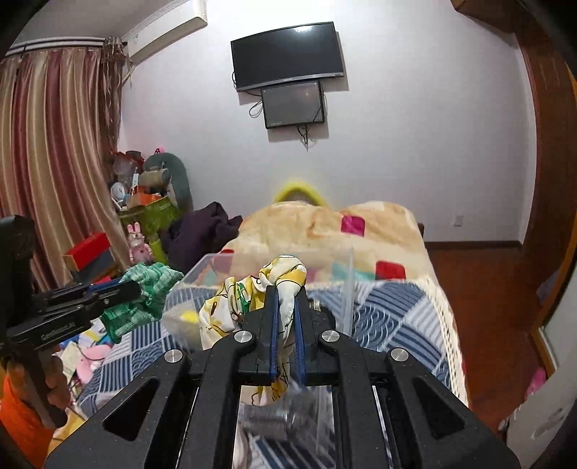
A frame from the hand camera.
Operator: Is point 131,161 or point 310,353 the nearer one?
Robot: The closer one is point 310,353.
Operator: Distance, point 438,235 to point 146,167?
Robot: Around 2.50 meters.
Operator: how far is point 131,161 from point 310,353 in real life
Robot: Straight line: 2.13 meters.
